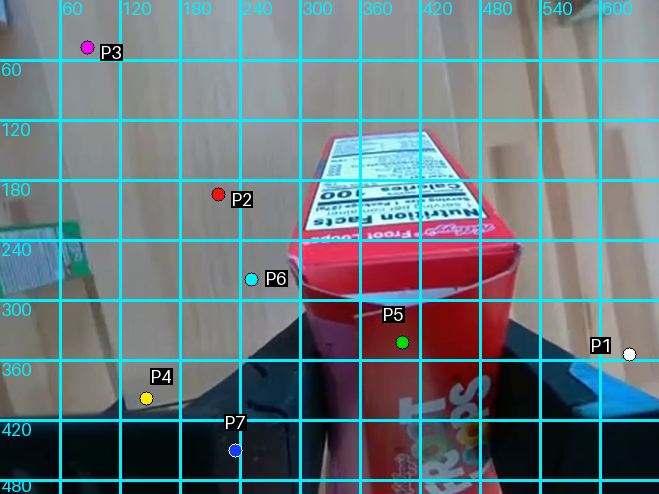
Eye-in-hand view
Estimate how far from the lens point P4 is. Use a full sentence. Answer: Point P4 is at a depth of 242 mm.
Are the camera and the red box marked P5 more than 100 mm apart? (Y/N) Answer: N.
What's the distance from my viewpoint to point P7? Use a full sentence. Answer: The photo places point P7 at a depth of 43 mm.
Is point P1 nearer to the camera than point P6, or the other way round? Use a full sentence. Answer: Point P6 and point P1 differ in depth, and the closer of them is point P6.
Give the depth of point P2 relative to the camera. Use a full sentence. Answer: The range from the camera to point P2 is 231 mm.
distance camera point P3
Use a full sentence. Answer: The z-distance from the camera to point P3 is 228 mm.
